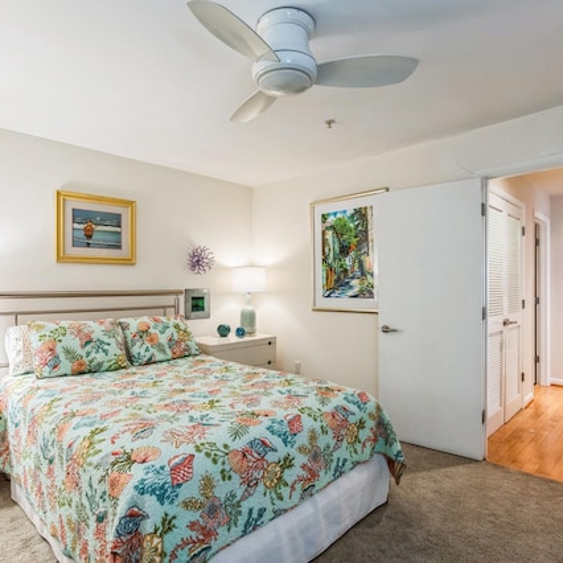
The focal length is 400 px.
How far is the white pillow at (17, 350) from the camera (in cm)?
279.3
